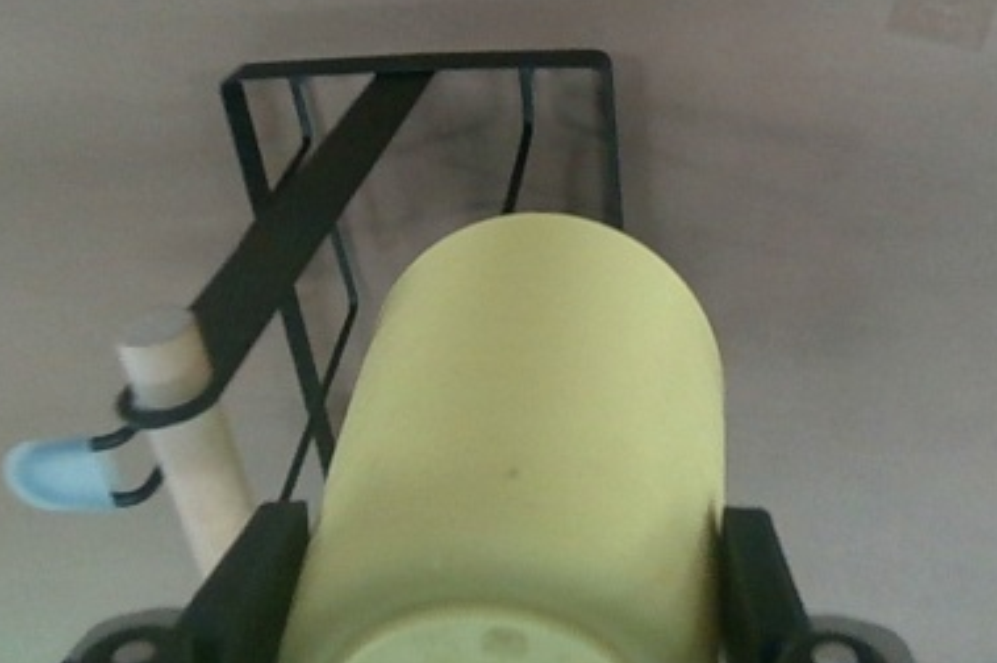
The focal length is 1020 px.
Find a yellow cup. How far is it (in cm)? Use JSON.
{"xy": [503, 632], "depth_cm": 11.9}
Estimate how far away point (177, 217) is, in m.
0.37
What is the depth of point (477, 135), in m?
0.34
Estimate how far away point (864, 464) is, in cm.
38.8
